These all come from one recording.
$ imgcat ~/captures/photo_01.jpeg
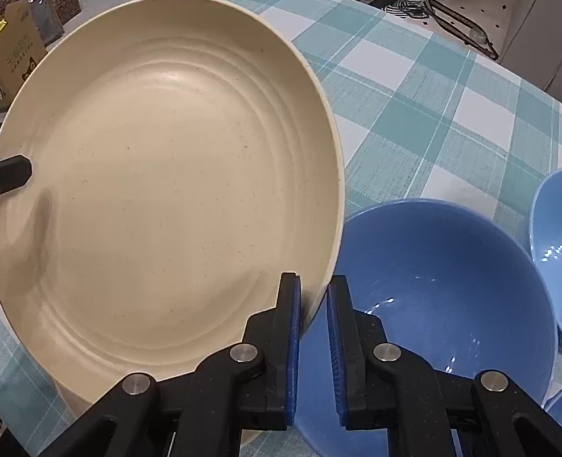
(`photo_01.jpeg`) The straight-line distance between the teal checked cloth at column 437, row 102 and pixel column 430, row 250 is twenty-three centimetres.
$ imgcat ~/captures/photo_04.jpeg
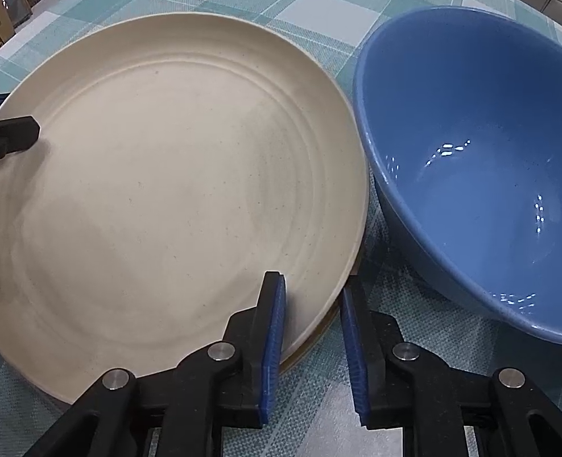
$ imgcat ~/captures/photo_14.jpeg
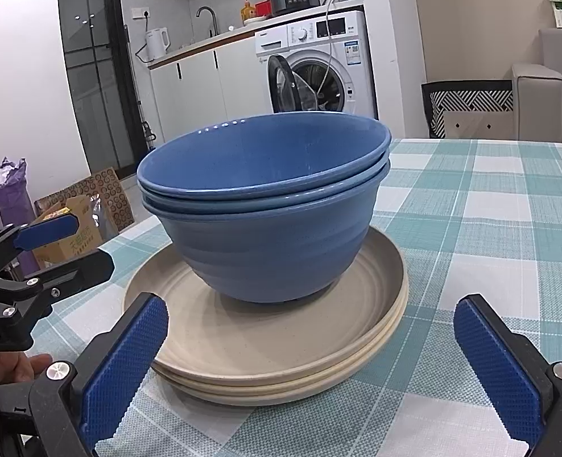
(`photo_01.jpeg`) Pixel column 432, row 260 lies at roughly twenty-two centimetres from the camera.
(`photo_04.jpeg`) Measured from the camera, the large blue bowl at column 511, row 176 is seventeen centimetres away.
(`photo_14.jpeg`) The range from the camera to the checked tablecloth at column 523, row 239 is twenty-seven centimetres.
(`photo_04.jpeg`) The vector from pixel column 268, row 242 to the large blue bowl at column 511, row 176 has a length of fourteen centimetres.
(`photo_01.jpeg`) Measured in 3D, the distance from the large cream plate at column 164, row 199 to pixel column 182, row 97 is five centimetres.
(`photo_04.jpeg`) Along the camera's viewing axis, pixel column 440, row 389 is six centimetres out.
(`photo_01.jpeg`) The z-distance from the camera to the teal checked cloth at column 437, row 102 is thirty-six centimetres.
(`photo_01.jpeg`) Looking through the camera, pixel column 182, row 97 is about sixteen centimetres away.
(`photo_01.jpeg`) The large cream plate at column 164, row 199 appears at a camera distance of sixteen centimetres.
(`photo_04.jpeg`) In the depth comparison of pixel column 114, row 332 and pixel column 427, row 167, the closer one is pixel column 114, row 332.
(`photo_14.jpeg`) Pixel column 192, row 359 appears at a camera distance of twenty centimetres.
